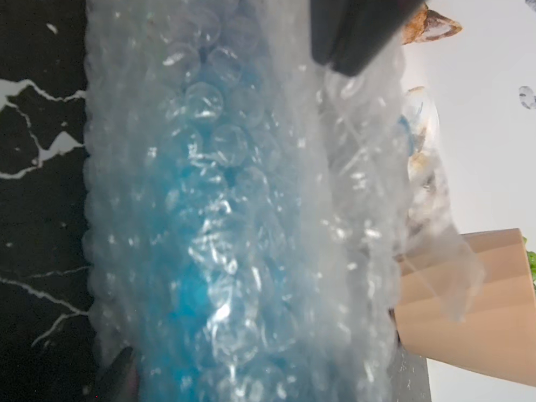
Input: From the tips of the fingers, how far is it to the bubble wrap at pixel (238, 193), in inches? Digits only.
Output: 1.7
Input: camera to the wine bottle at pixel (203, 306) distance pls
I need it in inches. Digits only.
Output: 3.1
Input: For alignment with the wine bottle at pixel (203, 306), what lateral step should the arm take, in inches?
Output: left by 0.3
